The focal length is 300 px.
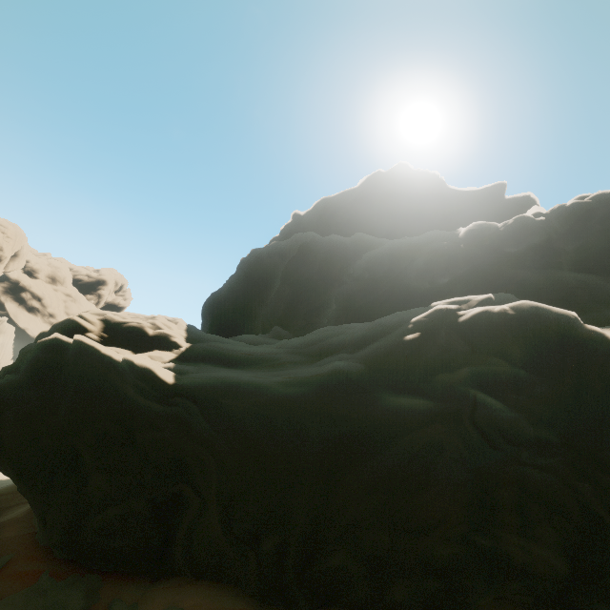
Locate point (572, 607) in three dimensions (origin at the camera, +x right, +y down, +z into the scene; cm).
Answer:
(656, 743, 749)

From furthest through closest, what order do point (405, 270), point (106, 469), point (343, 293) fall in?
point (343, 293) → point (405, 270) → point (106, 469)

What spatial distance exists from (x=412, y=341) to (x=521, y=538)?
19.0 feet

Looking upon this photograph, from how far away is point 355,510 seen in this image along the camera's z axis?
811 centimetres

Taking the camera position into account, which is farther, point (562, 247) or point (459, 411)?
point (562, 247)

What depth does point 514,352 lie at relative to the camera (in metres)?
9.91

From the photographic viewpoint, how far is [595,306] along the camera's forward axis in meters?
14.2

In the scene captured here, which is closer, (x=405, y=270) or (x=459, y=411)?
(x=459, y=411)

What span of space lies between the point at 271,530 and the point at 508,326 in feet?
30.7

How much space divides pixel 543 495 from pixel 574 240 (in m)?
17.4

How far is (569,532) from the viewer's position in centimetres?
813

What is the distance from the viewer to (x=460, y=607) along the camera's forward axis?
737 cm

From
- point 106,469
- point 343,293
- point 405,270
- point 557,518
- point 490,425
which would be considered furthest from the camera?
point 343,293

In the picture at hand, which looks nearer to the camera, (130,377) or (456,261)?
(130,377)

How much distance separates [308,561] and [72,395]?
9.66 m

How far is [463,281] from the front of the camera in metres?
18.0

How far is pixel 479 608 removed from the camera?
7.94 m

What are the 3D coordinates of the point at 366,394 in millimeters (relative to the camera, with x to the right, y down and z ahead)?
(1901, 2755, 9430)

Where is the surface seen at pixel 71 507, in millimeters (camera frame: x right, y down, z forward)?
(-7915, 6879, 10359)

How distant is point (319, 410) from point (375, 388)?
2220 millimetres

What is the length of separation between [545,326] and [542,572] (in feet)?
20.7

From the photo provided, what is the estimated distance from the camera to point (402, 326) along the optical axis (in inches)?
475

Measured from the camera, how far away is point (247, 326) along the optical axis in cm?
3216
